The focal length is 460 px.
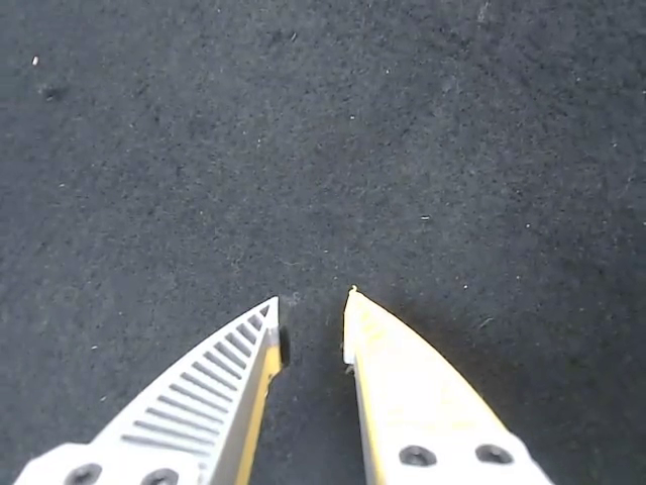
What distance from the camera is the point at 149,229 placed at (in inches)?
6.20

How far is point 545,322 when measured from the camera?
146mm

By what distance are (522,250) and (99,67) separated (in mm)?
161

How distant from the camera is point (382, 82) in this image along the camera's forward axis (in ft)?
0.534

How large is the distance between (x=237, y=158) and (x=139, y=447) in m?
0.103

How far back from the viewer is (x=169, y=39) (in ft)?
0.556

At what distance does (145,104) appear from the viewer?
0.543ft

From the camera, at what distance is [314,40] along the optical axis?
0.167 meters

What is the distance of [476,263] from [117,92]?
13.9 centimetres

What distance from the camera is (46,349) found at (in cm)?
15.2

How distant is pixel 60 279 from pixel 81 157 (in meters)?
0.043

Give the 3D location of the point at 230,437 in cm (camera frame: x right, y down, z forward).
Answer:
(-1.5, 3.7, 8.5)

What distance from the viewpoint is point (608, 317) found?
14.5cm

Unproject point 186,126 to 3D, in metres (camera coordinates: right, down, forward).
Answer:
(-0.045, -0.039, 0.163)

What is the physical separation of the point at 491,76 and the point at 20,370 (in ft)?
0.616

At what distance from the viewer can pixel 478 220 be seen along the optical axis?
0.152 metres

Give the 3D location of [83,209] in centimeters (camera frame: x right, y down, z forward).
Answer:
(-7.9, -0.9, 16.0)

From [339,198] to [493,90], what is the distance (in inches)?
2.58
